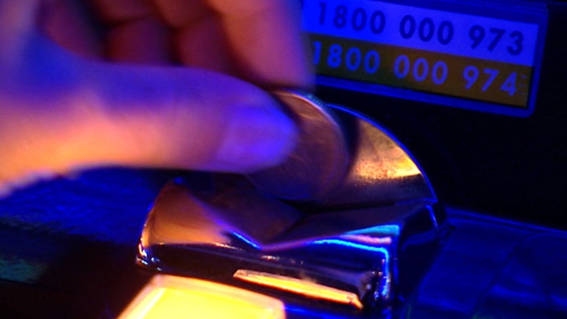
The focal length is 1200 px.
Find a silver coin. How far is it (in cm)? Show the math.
Position in the image: (307, 154)
Endpoints: (297, 199), (320, 101)
Span in the image = √((320 - 297)² + (199 - 101)²) = 101 px
Actual span ≈ 2.4 cm
Distance from the camera = focal length · actual span / span in the image = 1200 · 2.4 / 101 = 28.5 cm
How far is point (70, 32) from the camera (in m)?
0.305
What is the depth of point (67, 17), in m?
0.306
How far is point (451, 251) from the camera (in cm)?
28.5
